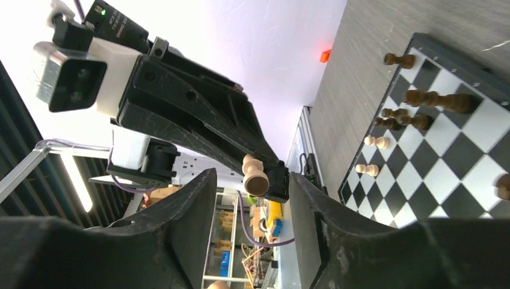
the chessboard @ 441,162 sideways correction: 7.0 in to the right
the tan pawn @ 255,182 distance from fingertips: 0.7 in
the chessboard @ 441,162 depth along approach from the gripper tips: 2.4 in
